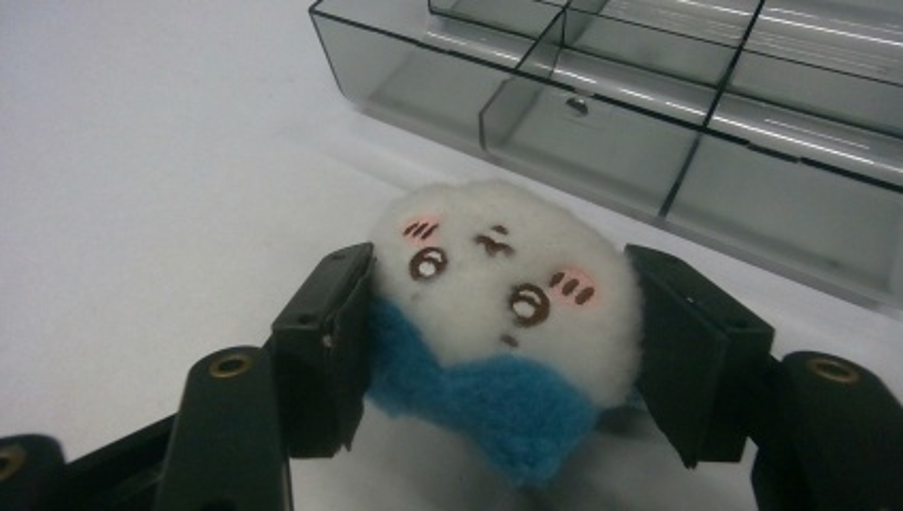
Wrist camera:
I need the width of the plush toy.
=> About 4.9 centimeters across.
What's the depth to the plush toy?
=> 7.2 centimeters, roughly.
